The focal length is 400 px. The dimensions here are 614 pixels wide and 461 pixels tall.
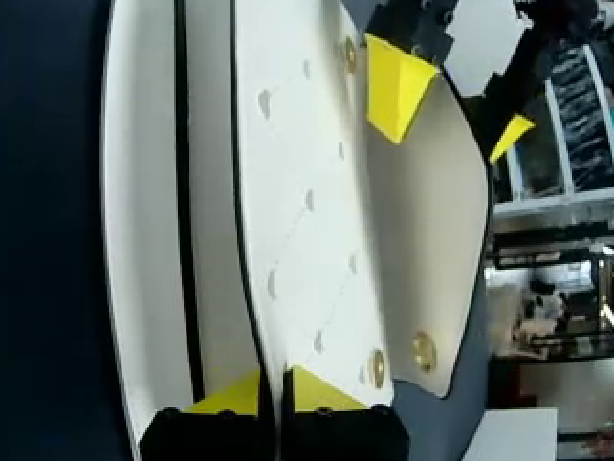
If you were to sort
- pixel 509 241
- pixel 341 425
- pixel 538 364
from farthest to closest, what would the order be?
pixel 538 364, pixel 509 241, pixel 341 425

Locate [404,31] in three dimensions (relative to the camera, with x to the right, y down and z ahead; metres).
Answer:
(0.037, -0.073, 0.134)

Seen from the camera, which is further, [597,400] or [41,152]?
[597,400]

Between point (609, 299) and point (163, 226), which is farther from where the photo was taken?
point (609, 299)

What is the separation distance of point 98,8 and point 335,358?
6.16 inches

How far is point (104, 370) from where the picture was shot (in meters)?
0.12

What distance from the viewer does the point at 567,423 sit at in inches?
109.79

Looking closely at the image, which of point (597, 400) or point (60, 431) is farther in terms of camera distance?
point (597, 400)

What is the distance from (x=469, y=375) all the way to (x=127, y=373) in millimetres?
549

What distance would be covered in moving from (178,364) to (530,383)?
13.055ft

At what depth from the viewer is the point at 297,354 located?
0.12 metres

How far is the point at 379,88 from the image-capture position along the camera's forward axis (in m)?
0.16

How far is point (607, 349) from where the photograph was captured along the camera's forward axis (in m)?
2.72

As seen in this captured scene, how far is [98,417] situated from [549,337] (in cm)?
384.0

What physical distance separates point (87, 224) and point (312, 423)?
92mm

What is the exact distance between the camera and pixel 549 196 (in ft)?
7.18

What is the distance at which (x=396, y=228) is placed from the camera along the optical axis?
18.5 cm

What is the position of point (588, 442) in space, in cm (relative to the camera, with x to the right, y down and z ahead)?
(201.0, 149.1, 204.5)

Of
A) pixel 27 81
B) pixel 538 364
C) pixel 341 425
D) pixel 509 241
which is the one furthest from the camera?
pixel 538 364

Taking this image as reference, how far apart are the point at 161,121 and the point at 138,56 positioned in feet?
0.09

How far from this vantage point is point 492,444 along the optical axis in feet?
1.74

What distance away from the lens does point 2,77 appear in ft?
0.30

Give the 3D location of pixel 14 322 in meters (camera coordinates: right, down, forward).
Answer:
(-0.083, 0.027, 0.092)
